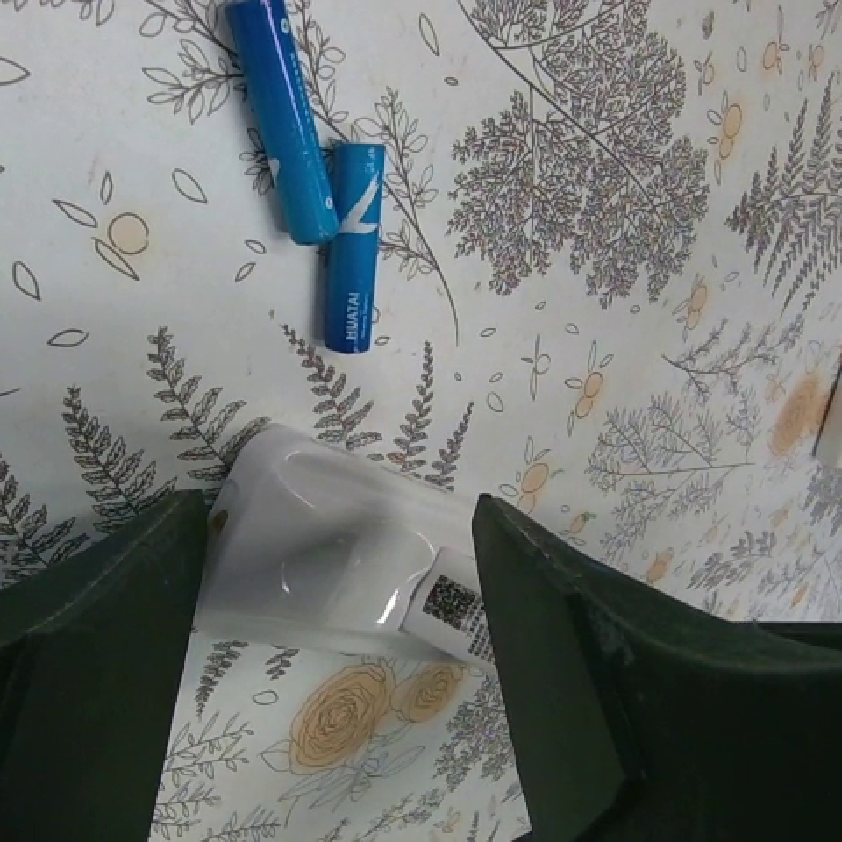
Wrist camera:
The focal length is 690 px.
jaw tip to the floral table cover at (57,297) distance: 7 cm.
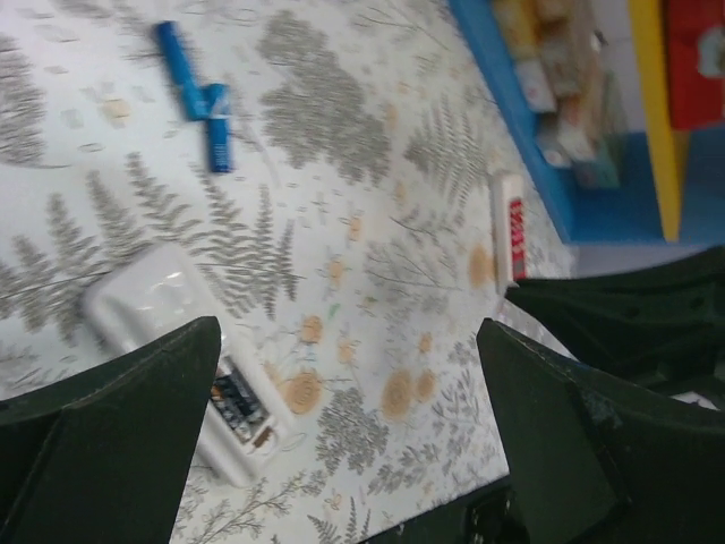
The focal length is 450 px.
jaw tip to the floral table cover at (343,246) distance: 16 cm.
